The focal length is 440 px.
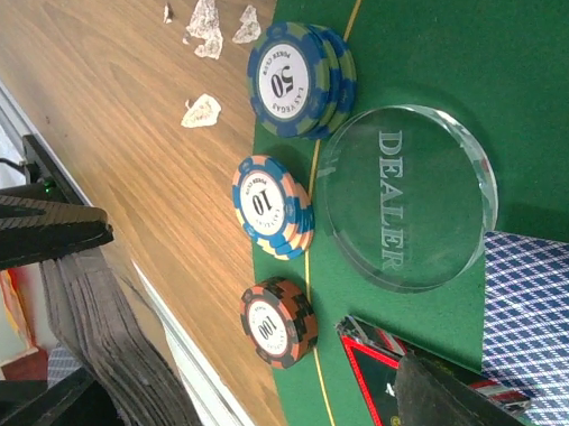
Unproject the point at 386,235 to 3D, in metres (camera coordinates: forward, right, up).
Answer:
(0.146, 0.033, -0.008)

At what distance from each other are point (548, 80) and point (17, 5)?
0.445 meters

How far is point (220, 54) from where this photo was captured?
0.201 metres

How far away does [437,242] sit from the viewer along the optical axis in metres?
0.134

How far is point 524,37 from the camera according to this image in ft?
0.371

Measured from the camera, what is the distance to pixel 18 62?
0.431 metres

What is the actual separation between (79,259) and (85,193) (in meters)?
0.306

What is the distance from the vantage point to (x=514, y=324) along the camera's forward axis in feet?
0.419

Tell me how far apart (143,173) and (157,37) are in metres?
0.089

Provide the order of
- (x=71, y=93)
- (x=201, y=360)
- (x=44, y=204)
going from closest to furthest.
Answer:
(x=44, y=204) < (x=201, y=360) < (x=71, y=93)

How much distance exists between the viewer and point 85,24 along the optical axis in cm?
29.8

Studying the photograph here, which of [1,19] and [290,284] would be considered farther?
[1,19]

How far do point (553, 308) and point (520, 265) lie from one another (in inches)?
0.57

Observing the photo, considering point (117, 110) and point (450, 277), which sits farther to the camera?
point (117, 110)

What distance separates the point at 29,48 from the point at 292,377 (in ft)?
1.247

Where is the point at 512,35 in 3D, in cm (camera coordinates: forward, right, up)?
(11.5, 5.7, 4.4)

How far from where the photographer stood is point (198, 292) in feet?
0.884

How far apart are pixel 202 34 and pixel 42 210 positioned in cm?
13.0

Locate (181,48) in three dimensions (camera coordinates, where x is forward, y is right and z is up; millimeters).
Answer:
(223, -53, 83)

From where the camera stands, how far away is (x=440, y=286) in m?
0.137

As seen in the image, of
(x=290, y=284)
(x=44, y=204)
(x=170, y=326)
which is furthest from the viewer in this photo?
(x=170, y=326)

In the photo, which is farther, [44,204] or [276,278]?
[276,278]

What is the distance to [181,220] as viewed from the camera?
26.4 centimetres
